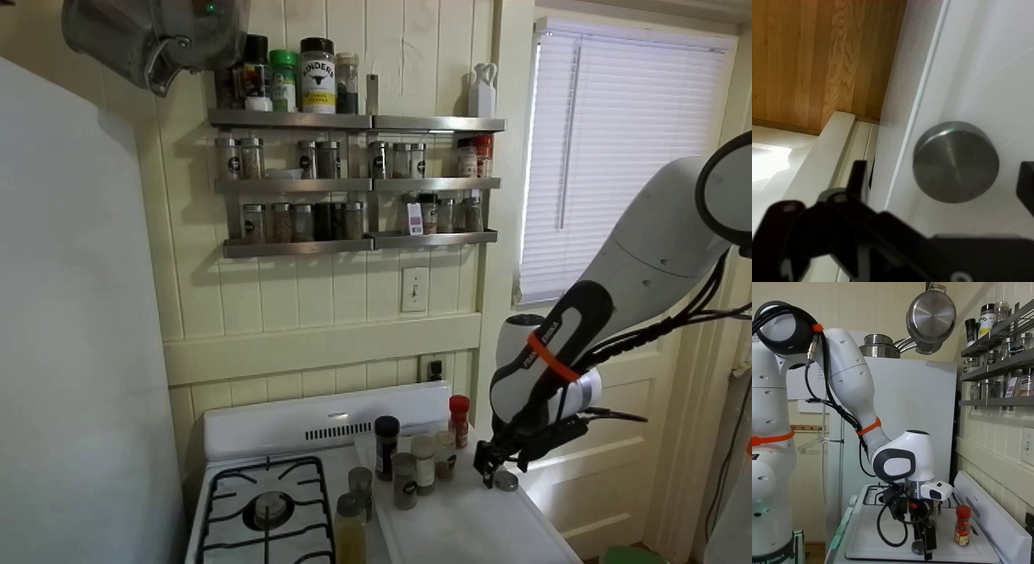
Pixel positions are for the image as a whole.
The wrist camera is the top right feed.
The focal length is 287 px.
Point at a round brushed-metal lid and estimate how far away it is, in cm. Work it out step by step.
Position in the image: (956, 162)
Edges: (912, 162), (999, 162)
Size in pixels = 999 - 912 = 87 px
True size ≈ 4.5 cm
Distance = focal length * true size / size in pixels = 287 * 4.5 / 87 = 14.8 cm
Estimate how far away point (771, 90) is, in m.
1.14
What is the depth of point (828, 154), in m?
0.82
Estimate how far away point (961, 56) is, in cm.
14.0
